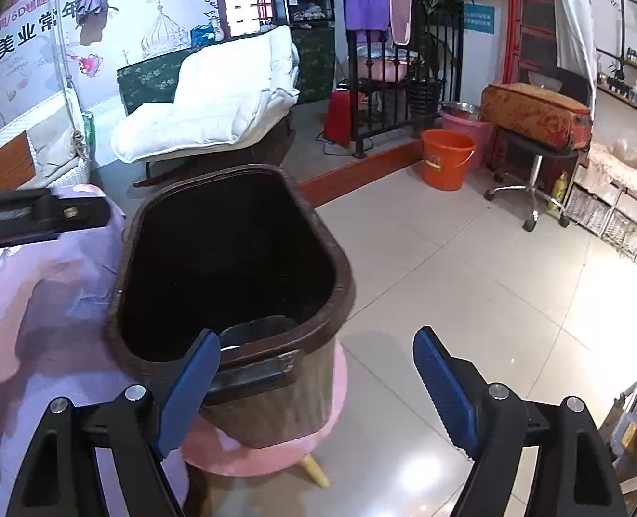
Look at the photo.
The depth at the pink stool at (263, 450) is 15 inches.
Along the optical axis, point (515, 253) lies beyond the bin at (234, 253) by 23 inches.
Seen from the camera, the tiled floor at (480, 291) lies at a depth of 37 inches.
